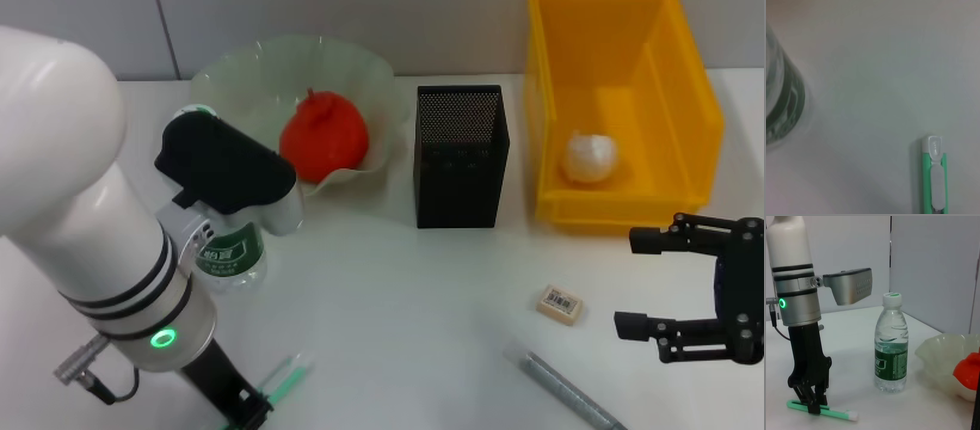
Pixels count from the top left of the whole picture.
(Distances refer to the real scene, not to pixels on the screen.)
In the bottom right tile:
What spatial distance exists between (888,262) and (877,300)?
14.3cm

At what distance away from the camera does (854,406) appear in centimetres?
46.0

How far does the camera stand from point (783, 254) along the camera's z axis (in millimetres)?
351

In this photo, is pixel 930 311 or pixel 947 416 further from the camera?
pixel 930 311

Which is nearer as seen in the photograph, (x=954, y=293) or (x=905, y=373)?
(x=905, y=373)

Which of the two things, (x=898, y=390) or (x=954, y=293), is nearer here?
(x=898, y=390)

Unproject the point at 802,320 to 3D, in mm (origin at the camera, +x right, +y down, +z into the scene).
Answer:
(-99, -3, 374)

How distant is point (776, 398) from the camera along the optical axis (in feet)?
1.583

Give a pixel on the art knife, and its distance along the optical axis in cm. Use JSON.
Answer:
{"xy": [823, 411], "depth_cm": 43.5}

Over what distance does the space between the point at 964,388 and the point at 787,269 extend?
1.056ft

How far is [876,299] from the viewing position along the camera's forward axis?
1021 millimetres

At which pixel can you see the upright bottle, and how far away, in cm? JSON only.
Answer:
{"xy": [891, 343], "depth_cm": 46.0}

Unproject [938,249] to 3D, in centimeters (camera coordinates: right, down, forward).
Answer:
(17.6, -19.8, 73.7)

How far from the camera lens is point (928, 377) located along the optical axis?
1.811ft

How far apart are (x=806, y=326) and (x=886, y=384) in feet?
0.631

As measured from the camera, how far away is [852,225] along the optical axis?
0.888 m

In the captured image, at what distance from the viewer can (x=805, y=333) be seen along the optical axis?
380 millimetres

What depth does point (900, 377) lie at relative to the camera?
1.589ft

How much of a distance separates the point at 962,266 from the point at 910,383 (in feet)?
1.065
